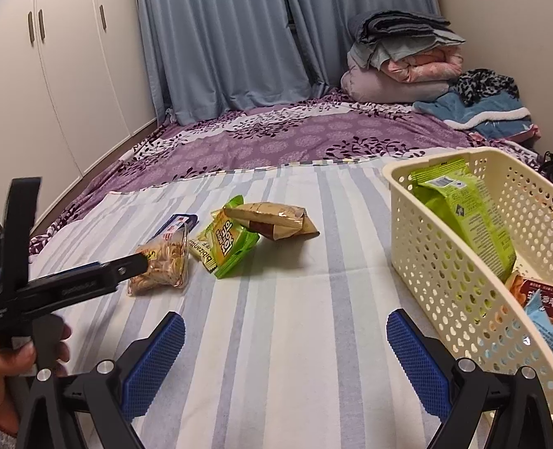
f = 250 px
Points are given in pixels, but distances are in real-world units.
Euclidean distance point (488, 129) to point (313, 386): 1123 millimeters.
point (450, 117) z-depth: 854 millimeters.
3D dist point (209, 246) to point (450, 117): 1128 millimeters.
depth margin point (199, 326) over point (313, 386): 69 millimeters.
distance from camera to point (488, 129): 706 millimeters.
point (269, 343) range from camera: 208 millimeters.
line length point (199, 326) to point (269, 343): 78 millimeters.
proximity winner point (209, 246) vs point (165, 81): Point (209, 246).
